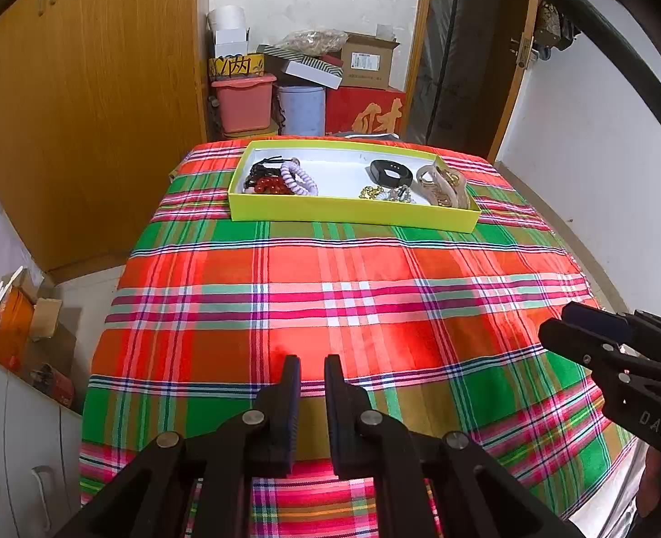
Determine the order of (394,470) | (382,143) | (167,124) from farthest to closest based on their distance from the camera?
(167,124)
(382,143)
(394,470)

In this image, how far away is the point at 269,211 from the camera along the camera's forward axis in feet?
0.893

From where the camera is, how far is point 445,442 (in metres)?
0.060

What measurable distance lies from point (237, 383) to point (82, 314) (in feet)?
3.125

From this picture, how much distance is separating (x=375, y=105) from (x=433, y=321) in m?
1.186

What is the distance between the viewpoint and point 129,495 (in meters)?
0.037

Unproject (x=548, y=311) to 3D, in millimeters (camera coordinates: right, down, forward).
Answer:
(244, 41, 239)

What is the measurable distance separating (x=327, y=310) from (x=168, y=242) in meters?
0.173

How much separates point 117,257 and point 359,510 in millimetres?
1057

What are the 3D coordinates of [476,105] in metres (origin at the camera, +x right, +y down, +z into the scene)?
(1.107, -1.244, 1.633)

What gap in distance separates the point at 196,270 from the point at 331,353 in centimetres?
13.6

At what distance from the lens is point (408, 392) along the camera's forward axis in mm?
173

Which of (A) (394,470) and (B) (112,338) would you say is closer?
(A) (394,470)

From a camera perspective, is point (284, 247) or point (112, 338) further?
point (284, 247)

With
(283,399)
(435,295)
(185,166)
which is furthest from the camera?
(185,166)

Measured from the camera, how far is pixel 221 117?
819 millimetres

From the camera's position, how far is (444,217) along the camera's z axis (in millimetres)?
289

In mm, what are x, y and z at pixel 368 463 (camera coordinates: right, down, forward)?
(11, 50, 60)

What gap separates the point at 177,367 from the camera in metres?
0.166

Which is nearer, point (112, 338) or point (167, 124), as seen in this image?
point (112, 338)

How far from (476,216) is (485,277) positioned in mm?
75

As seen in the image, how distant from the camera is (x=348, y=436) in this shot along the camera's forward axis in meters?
0.068

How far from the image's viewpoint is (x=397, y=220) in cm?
29.1
